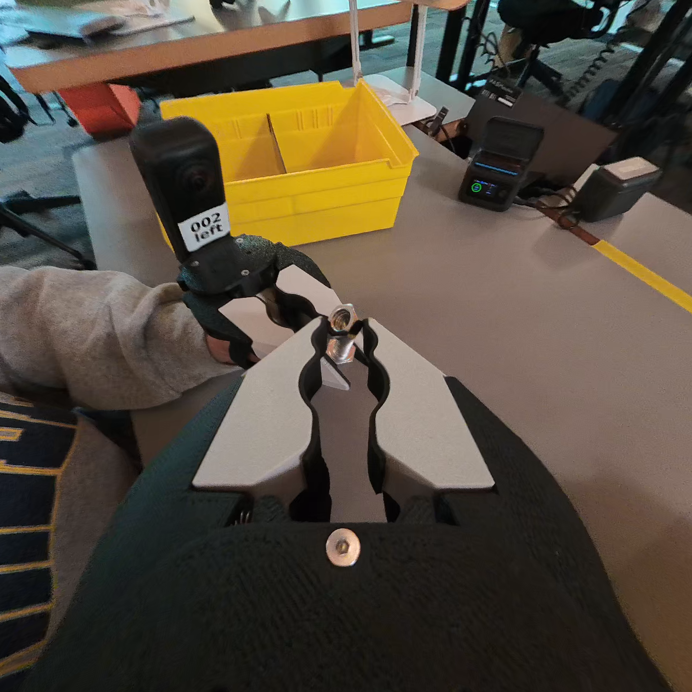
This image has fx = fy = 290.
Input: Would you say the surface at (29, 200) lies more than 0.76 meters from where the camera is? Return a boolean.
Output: True
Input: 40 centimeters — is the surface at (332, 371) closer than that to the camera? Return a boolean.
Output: True
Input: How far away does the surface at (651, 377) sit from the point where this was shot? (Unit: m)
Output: Approx. 0.297 meters
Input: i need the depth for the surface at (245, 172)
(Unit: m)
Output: Approx. 0.467 meters
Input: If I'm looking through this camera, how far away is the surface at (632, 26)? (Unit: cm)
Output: Approx. 241.3 centimeters
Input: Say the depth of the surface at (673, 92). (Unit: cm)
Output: Approx. 125.6 centimeters
